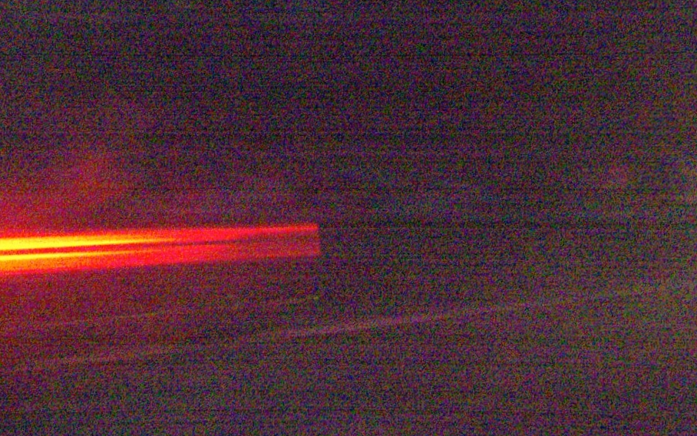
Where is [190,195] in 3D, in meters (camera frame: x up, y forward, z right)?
(0.11, 3.72, -0.79)

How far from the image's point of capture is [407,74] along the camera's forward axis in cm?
2500

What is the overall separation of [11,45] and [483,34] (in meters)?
17.3

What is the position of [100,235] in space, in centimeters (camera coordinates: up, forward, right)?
(-7, 337, -112)

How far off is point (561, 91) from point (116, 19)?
16.1m

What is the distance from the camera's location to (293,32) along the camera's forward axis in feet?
83.3

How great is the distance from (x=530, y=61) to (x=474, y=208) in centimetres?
853

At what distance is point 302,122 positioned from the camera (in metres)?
22.5

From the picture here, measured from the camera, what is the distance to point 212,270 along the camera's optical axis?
11.9 ft

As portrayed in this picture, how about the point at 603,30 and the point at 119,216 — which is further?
the point at 603,30

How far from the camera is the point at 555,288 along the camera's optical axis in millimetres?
8694

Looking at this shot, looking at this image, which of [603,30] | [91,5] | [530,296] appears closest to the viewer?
[530,296]

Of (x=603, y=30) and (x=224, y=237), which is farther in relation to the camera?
(x=603, y=30)

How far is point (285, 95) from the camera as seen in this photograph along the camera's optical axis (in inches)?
922

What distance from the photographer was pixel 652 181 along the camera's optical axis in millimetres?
24515

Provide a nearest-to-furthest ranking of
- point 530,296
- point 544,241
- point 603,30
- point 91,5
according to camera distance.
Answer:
point 530,296, point 544,241, point 91,5, point 603,30

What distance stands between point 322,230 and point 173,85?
20.4 m

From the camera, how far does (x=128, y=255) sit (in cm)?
339

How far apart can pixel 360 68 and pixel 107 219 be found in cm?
2246

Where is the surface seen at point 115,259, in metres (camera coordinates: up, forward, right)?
(-0.18, 3.32, -1.04)

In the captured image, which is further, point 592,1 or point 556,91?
point 592,1

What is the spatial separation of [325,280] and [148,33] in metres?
24.5

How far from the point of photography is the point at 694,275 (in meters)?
9.99
